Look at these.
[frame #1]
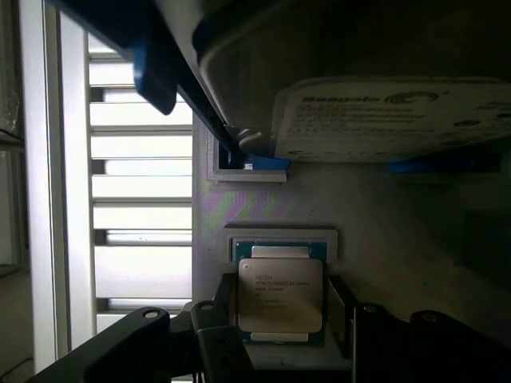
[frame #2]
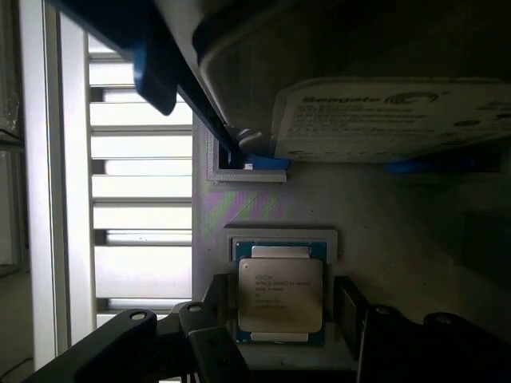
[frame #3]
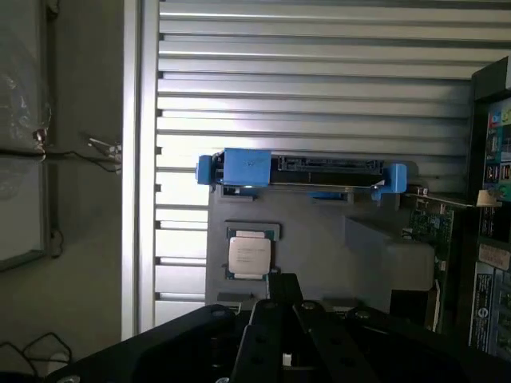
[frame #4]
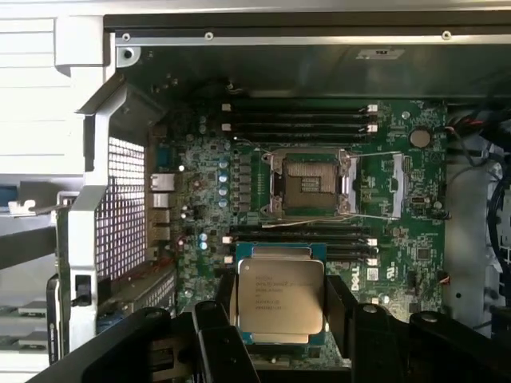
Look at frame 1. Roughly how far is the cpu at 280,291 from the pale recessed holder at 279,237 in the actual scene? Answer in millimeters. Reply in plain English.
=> About 26 mm.
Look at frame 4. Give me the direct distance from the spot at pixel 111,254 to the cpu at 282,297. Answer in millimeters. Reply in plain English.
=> It's about 143 mm.
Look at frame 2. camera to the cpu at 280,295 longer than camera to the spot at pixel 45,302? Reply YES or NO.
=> NO.
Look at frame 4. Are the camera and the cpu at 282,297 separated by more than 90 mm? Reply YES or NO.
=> YES.
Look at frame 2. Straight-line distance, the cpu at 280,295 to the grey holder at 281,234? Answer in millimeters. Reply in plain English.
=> About 30 mm apart.
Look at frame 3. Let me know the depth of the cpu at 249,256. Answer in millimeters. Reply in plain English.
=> That's 317 mm.
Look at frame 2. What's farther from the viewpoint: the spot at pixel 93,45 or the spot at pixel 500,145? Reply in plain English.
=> The spot at pixel 93,45 is farther.
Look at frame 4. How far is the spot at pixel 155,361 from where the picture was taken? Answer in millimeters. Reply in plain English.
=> Estimated at 92 mm.
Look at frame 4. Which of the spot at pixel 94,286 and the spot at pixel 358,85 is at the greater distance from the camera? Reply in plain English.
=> It would be the spot at pixel 358,85.
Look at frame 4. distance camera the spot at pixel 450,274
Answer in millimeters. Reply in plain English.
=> Roughly 338 mm.
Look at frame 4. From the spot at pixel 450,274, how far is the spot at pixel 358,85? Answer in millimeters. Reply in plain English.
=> Estimated: 226 mm.
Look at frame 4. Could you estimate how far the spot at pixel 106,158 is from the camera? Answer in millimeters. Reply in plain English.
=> 208 mm from the camera.
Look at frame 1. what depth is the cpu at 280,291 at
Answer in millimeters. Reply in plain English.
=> Approximately 153 mm.
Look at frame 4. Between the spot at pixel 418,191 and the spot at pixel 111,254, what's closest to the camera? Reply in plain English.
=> Pretty sure it's the spot at pixel 111,254.
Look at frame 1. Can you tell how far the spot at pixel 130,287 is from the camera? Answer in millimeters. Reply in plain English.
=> Depth: 179 mm.
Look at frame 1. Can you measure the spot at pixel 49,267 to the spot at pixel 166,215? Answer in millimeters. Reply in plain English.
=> The distance is about 74 mm.
